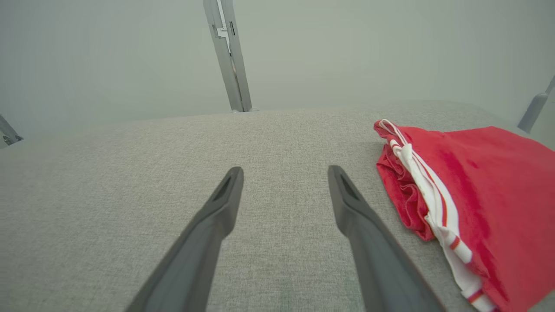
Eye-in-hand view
Input: How far from the camera would you say pixel column 119, row 38 is? A rough figure will do.
Output: 63 centimeters
Input: what is distance of pixel column 287, row 207 to the camera
A rough figure will do.
Output: 21 centimeters
Input: Figure out whether pixel column 509, row 137 or pixel column 141, row 146 is nearer the camera.
Output: Pixel column 509, row 137
Input: 7 centimeters — is pixel column 138, row 284 closer than that to the camera? Reply YES or NO.
Output: NO
